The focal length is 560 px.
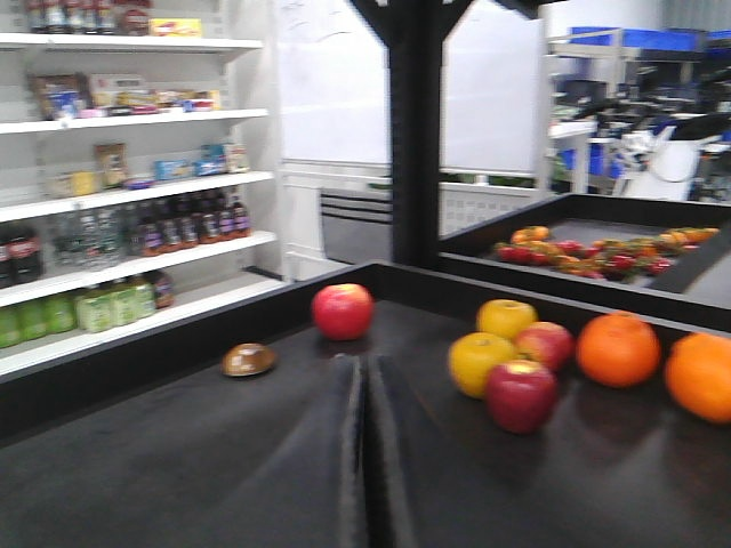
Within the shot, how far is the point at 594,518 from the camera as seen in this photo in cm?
50.1

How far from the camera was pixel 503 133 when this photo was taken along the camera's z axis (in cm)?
162.1

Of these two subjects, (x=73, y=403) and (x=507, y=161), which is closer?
(x=73, y=403)

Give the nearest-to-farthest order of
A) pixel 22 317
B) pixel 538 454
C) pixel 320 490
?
pixel 320 490 < pixel 538 454 < pixel 22 317

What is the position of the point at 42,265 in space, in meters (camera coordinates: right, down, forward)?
(-1.284, 0.035, 2.300)

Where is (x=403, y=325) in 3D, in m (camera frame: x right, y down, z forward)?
(0.069, 0.116, 0.944)

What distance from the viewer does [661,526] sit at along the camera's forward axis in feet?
1.60

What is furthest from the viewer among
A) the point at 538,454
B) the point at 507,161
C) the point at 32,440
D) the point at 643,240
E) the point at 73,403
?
the point at 507,161

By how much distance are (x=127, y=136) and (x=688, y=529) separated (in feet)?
8.60

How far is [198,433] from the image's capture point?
0.66 meters

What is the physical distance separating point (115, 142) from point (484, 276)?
2090 millimetres

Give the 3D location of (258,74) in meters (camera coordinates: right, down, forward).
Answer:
(-0.526, -0.928, 2.890)

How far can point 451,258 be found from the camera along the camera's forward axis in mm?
1082

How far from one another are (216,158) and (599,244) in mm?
1997

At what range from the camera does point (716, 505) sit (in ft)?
1.67

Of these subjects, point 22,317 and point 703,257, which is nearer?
point 703,257

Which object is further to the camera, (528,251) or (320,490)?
(528,251)

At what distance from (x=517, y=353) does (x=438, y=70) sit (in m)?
0.54

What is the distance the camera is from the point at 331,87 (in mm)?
2095

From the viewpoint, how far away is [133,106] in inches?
95.85

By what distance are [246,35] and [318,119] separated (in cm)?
102.5

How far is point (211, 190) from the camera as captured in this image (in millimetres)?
2757

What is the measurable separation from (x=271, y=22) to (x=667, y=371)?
203.7 centimetres
